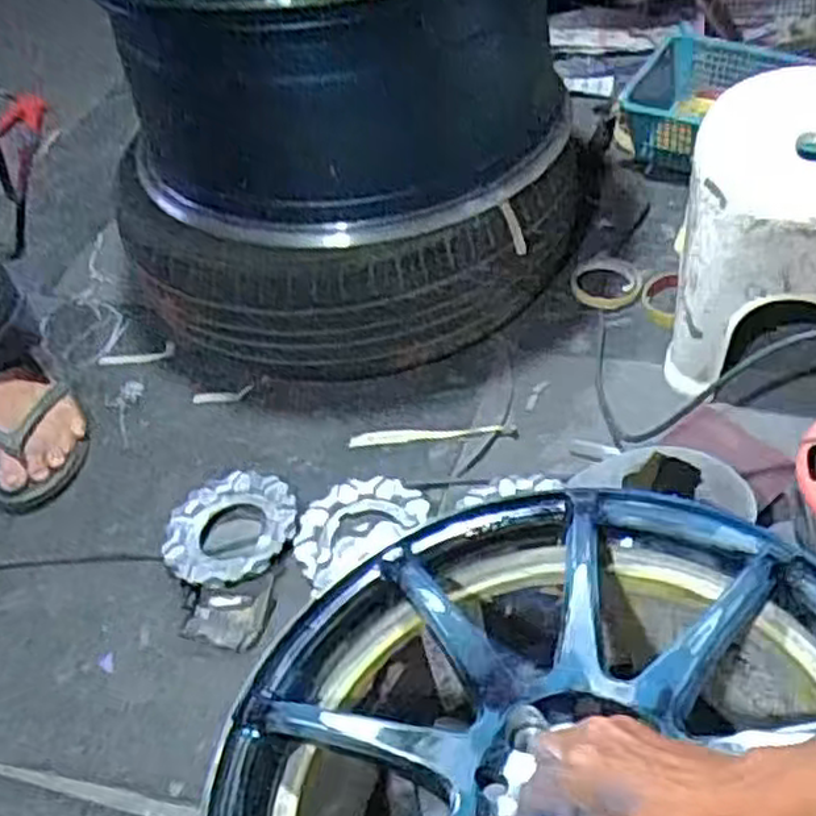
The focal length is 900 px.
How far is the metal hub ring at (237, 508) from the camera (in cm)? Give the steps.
Edge pixels: (165, 528), (296, 528)
Physical size ≈ 13.5 cm
Size in pixels = 296 - 165 = 131 px
Depth = focal length · physical size / size in pixels = 900 · 13.5 / 131 = 92.7 cm
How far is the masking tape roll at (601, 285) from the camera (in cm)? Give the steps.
Edge pixels: (569, 284), (642, 284)
Physical size ≈ 9.1 cm
Size in pixels = 642 - 569 = 73 px
Depth = focal length · physical size / size in pixels = 900 · 9.1 / 73 = 112.2 cm
